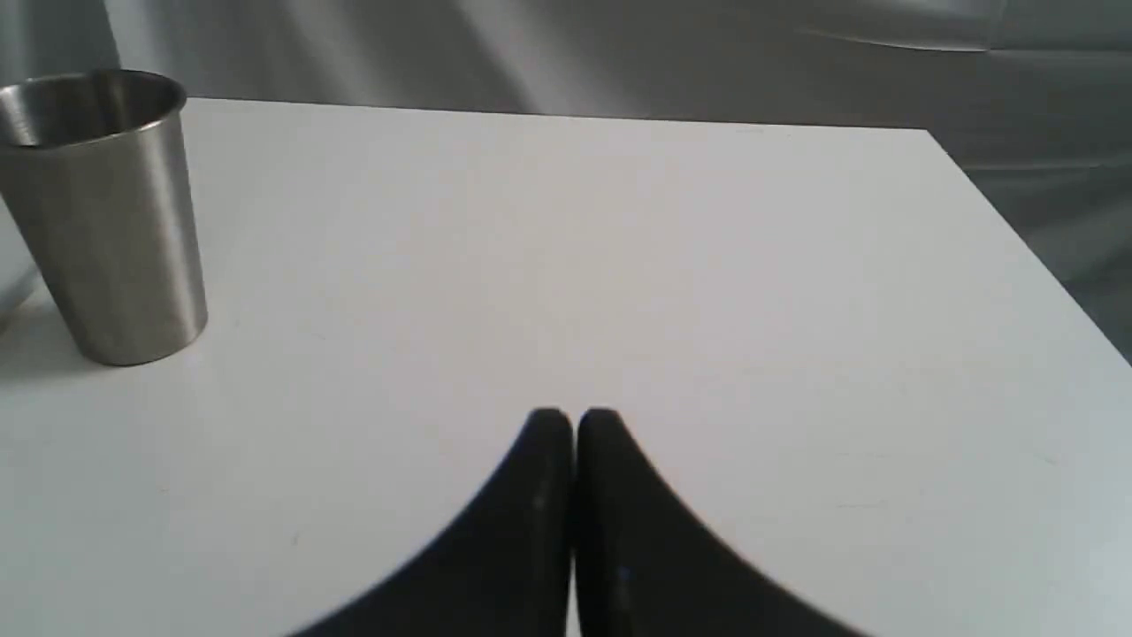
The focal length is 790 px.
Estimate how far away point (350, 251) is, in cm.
48.5
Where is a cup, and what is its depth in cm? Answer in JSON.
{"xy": [104, 212], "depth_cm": 34.4}
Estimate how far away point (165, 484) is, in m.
0.324
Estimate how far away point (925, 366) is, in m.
0.439
